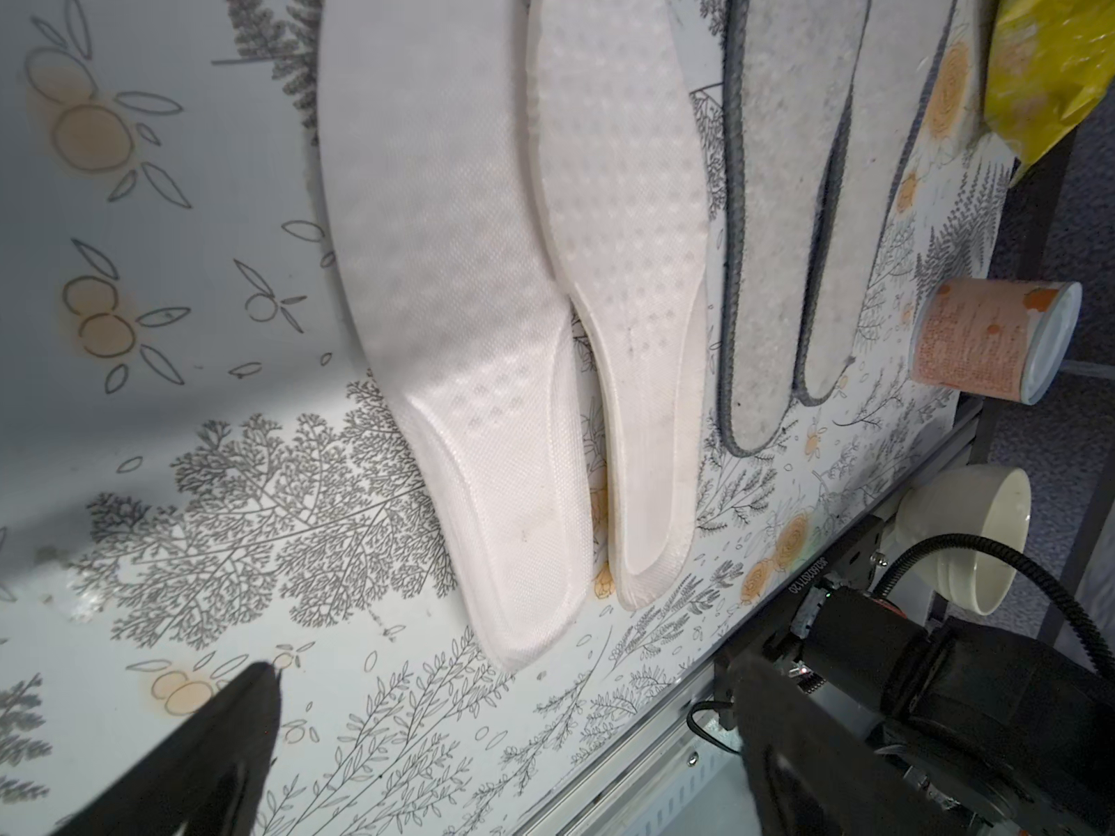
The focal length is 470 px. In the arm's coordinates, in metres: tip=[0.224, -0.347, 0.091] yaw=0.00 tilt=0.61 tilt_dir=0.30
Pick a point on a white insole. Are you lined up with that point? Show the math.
White insole: pixel (459, 303)
Spot straight below the gripper: (381, 531)
Offset right in the image ≈ 0.026 m
Offset up in the image ≈ 0.066 m
Image right, in the arm's axes = (cos(yaw), sin(yaw)) = (cos(0.00), sin(0.00)) = (1.000, 0.000)
Image up, in the arm's axes = (-sin(yaw), cos(yaw)) = (0.000, 1.000)
Move = offset right * image right + offset up * image up = 0.026 * (1.000, 0.000) + 0.066 * (0.000, 1.000) = (0.026, 0.066) m
Goal = tip + move = (0.224, -0.347) + (0.026, 0.066) = (0.250, -0.281) m
Length of the move = sqrt(0.026^2 + 0.066^2) = 0.071 m
Lined up (within 0.02 m)? 0.071 >= 0.02, so no
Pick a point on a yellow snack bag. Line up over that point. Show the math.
Yellow snack bag: pixel (1058, 42)
Spot straight below the gripper: (381, 531)
Offset right in the image ≈ 0.361 m
Offset up in the image ≈ 0.178 m
Image right, in the arm's axes = (cos(yaw), sin(yaw)) = (cos(0.00), sin(0.00)) = (1.000, 0.000)
Image up, in the arm's axes = (-sin(yaw), cos(yaw)) = (0.000, 1.000)
Move = offset right * image right + offset up * image up = 0.361 * (1.000, 0.000) + 0.178 * (0.000, 1.000) = (0.361, 0.178) m
Goal = tip + move = (0.224, -0.347) + (0.361, 0.178) = (0.585, -0.169) m
Length of the move = sqrt(0.361^2 + 0.178^2) = 0.402 m
Lined up to begin with (within 0.02 m)? 0.402 >= 0.02, so no
